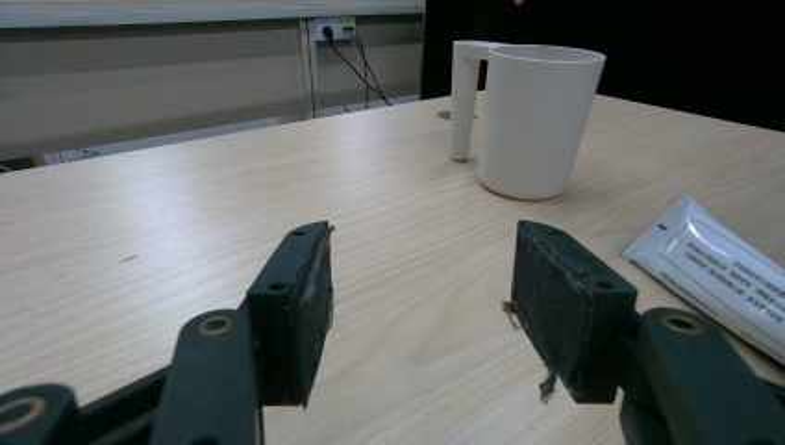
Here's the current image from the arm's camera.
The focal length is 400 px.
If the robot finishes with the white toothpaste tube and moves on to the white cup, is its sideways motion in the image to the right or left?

left

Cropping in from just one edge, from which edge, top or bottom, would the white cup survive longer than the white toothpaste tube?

bottom

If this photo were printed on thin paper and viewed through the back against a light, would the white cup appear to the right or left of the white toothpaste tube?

right

